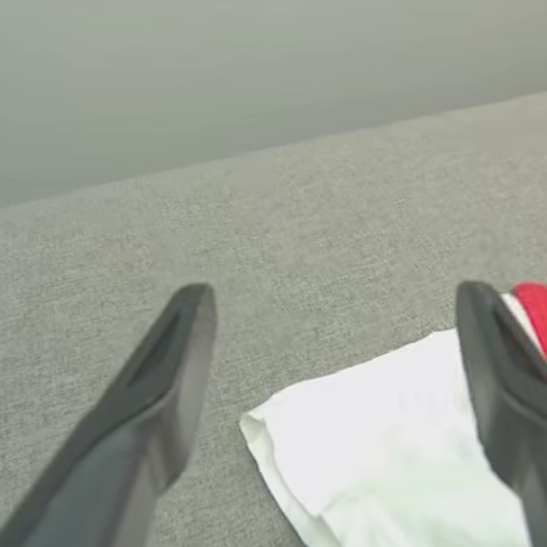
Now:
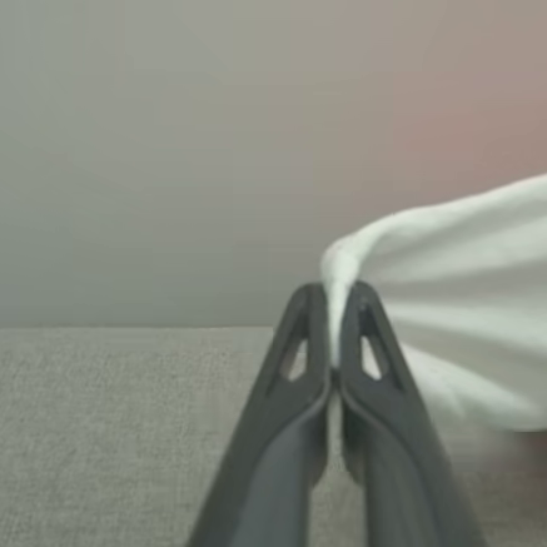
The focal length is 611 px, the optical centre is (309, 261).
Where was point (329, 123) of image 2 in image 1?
[40, 1]
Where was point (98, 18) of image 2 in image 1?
out of view
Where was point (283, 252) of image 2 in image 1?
[48, 135]
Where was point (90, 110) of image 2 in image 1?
out of view
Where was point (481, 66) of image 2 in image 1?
out of view
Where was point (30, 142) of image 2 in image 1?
out of view
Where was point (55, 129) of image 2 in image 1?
out of view
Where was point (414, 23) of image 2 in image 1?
out of view
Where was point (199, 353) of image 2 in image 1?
out of view
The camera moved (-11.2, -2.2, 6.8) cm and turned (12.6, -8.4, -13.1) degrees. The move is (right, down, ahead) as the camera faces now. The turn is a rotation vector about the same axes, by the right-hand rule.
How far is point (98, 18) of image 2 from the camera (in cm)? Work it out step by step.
In image 1: out of view, so can't triangulate
Estimated depth ≈ 40.8 cm
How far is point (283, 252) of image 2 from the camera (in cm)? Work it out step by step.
In image 1: (48, 135)
Lens distortion: small
Corrected for the turn = (48, 135) rotated by (-12.6, 8.4, 13.1) degrees = (171, 231)
Disparity in x = 171 − 283 = -112 px
Pixels from centre = 171 − 309 = -138 px
Depth = (focal length × move right − pixels from centre × move ahead) ÷ disparity = (611 × (-11.2) − (-138) × 6.8) ÷ (-112) = (-6843.2 − (-938.4)) ÷ (-112) = -5904.8 ÷ (-112) = 52.7 cm
